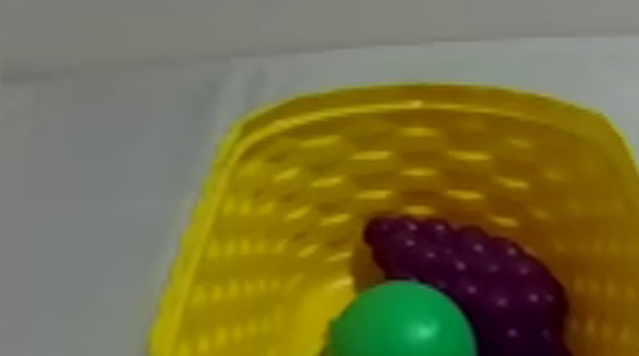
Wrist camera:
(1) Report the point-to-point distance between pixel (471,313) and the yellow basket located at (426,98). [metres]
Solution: 0.116 m.
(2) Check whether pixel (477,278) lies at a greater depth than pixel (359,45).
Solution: No.
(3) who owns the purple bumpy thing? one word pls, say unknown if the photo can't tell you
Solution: unknown
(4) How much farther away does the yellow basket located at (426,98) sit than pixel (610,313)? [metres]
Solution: 0.080 m.
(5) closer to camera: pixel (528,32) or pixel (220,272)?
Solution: Pixel (220,272).
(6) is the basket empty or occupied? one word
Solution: occupied
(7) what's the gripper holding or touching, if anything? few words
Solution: can't tell, no gripper visible
